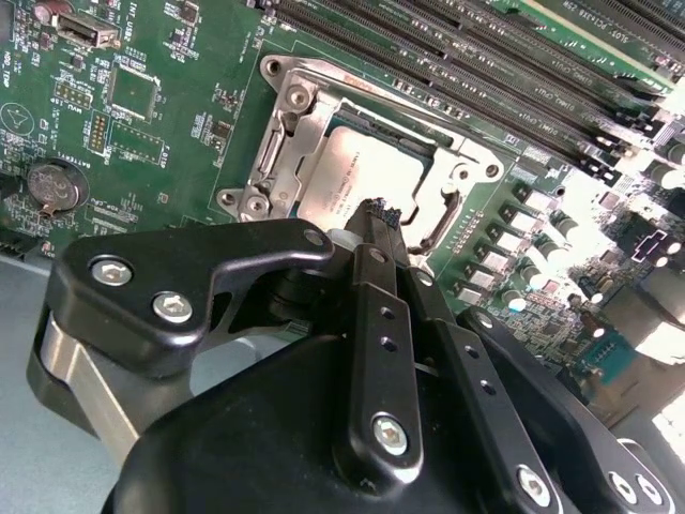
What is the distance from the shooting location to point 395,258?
0.443ft

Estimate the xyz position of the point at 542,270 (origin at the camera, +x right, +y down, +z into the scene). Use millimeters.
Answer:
(91, 7, 192)

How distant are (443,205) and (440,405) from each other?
10.5cm

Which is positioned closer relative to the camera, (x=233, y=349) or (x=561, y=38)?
(x=561, y=38)

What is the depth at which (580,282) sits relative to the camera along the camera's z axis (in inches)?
7.75

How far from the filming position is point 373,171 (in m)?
0.163

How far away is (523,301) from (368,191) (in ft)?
0.299

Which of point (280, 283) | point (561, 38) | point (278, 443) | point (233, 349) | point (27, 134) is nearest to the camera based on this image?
point (278, 443)

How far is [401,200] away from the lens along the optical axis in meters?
0.170

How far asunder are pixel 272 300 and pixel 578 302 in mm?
163

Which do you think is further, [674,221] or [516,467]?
[674,221]

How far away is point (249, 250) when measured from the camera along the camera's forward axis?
9.6 cm

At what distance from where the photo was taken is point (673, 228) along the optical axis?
0.182 metres

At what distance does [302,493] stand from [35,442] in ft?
0.409

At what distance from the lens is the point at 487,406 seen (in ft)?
0.257

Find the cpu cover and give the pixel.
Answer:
(280, 140)

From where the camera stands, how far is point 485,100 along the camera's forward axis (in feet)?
0.511

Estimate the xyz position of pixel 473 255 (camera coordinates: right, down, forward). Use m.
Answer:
(0.060, 0.000, 0.191)
